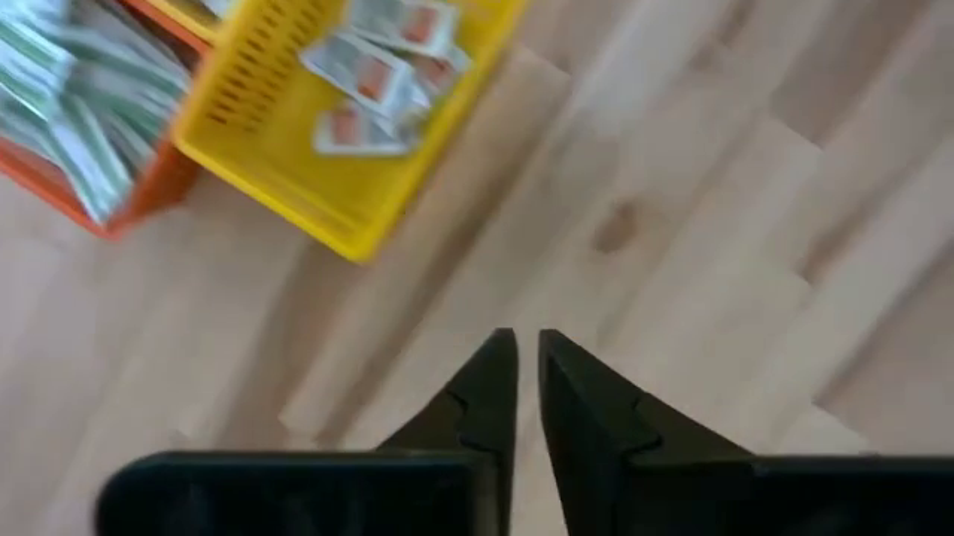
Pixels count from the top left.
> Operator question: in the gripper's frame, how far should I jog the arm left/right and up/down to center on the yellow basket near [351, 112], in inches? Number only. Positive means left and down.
+3.4, -1.9
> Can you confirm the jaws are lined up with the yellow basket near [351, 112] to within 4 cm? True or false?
false
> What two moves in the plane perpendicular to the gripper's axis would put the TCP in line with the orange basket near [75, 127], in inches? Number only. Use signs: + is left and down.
+8.8, -1.6
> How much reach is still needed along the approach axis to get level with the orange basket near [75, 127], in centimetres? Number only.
16.2
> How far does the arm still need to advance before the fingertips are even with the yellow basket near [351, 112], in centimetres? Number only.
20.0
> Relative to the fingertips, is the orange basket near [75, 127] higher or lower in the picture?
higher
